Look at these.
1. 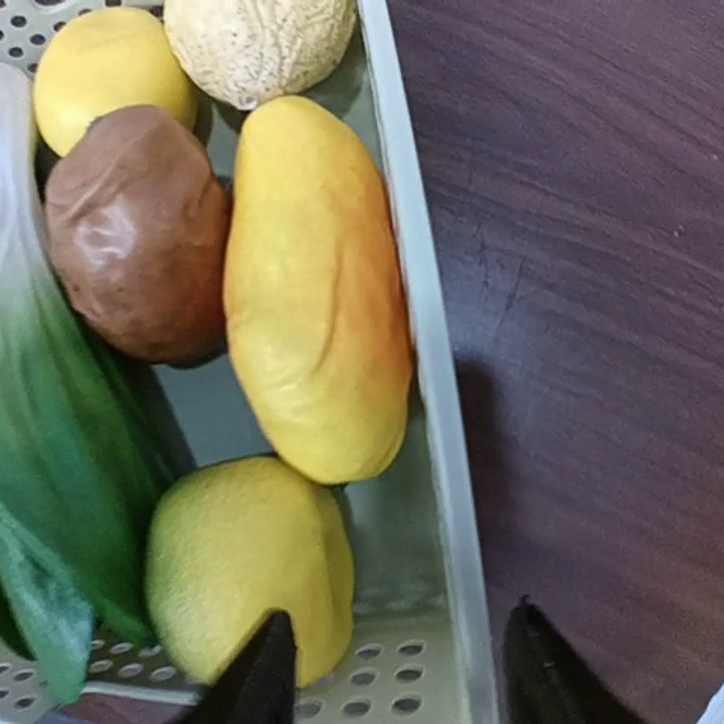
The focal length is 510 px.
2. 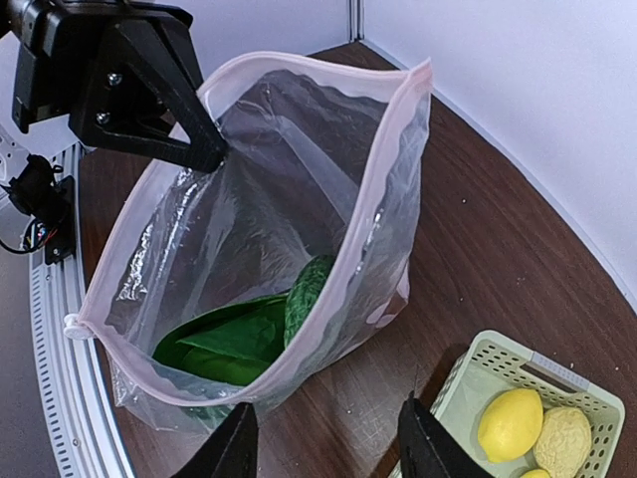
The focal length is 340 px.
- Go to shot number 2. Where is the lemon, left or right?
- Right
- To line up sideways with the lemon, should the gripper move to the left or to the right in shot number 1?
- Left
